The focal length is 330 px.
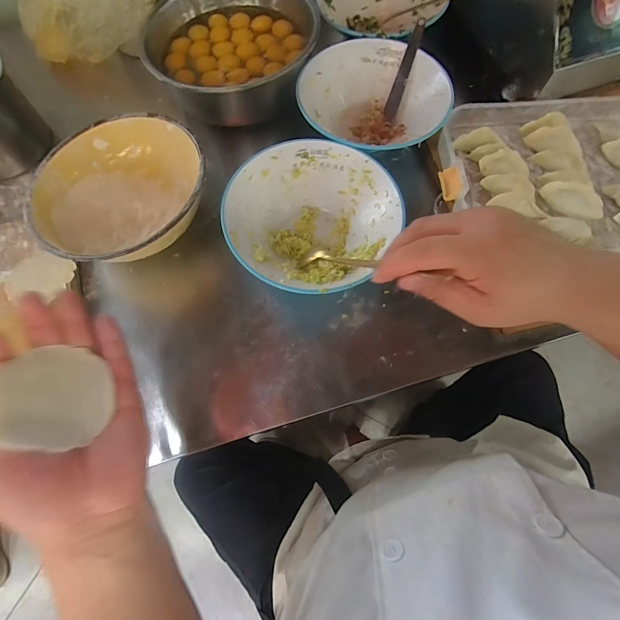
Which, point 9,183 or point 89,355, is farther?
point 9,183

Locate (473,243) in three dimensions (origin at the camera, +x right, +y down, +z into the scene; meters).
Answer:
(0.104, -0.042, 0.210)

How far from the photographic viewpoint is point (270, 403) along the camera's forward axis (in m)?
0.361

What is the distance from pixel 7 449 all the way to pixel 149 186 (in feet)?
1.176

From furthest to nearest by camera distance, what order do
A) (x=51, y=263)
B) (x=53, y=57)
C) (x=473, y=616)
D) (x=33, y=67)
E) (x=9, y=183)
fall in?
(x=33, y=67), (x=53, y=57), (x=9, y=183), (x=51, y=263), (x=473, y=616)

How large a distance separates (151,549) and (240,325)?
21.9 centimetres

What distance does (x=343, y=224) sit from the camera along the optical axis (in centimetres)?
41.6

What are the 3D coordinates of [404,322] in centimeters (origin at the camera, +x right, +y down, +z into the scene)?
(11.0, 1.5, 38.5)

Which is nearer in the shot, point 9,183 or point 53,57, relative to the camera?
point 9,183

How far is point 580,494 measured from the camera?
0.308 metres

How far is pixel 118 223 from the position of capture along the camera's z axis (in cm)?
42.5

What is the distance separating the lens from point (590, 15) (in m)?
0.404

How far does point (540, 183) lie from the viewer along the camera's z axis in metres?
0.409

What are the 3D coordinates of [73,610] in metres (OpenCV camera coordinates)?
(-0.151, 0.192, 0.210)

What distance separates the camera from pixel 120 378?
24.9cm

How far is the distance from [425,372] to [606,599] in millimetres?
204

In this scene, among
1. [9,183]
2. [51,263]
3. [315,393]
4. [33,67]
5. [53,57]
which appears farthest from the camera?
[33,67]

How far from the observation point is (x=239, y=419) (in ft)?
1.158

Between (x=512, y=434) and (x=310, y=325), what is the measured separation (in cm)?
39.9

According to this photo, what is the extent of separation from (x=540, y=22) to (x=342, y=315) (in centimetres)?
44.9

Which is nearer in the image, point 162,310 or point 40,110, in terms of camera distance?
point 162,310

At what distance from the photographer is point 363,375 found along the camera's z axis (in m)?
0.366

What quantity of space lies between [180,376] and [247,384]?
74mm
